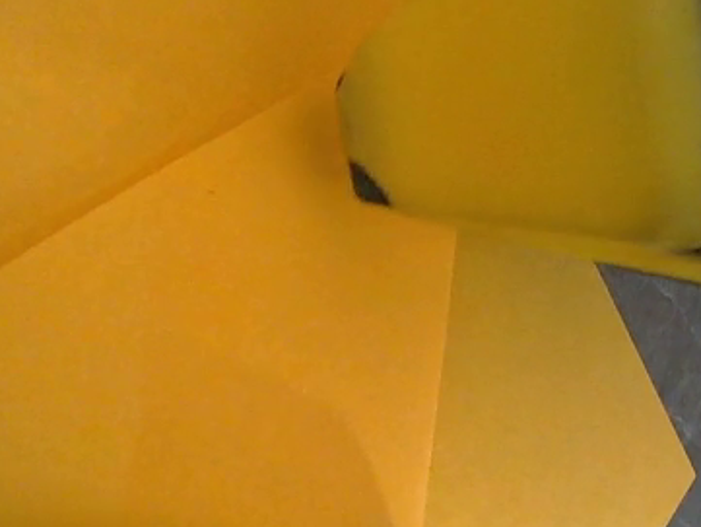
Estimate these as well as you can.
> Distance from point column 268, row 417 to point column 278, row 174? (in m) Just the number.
0.028
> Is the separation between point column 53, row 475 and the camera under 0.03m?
No.
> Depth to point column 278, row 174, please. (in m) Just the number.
0.090
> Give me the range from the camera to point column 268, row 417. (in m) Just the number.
0.085
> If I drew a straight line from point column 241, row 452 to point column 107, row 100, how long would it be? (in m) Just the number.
0.039
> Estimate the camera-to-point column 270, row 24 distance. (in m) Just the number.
0.093
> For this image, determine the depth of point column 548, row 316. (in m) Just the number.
0.115
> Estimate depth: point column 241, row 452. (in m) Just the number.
0.082
